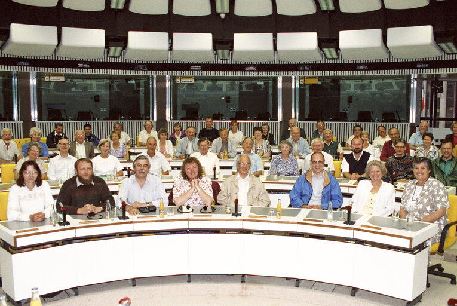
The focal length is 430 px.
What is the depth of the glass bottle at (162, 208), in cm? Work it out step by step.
Opposite edges: (161, 197), (161, 217)
Physical size across the line of sight ≈ 22.5 cm
Size in pixels = 217 - 197 = 20 px
Depth = focal length × physical size / size in pixels = 430 × 22.5 / 20 = 483.8 cm
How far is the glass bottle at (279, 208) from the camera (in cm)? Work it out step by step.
Opposite edges: (279, 198), (278, 218)
Physical size across the line of sight ≈ 22.3 cm
Size in pixels = √((279 - 278)² + (218 - 198)²) = 20 px
Depth = focal length × physical size / size in pixels = 430 × 22.3 / 20 = 479.4 cm
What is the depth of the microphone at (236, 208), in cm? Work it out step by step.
Opposite edges: (237, 198), (234, 216)
Physical size across the line of sight ≈ 20.8 cm
Size in pixels = √((237 - 234)² + (216 - 198)²) = 18 px
Depth = focal length × physical size / size in pixels = 430 × 20.8 / 18 = 496.9 cm
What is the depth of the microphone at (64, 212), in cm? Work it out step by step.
Opposite edges: (61, 202), (61, 226)
Physical size across the line of sight ≈ 24.6 cm
Size in pixels = 226 - 202 = 24 px
Depth = focal length × physical size / size in pixels = 430 × 24.6 / 24 = 440.8 cm
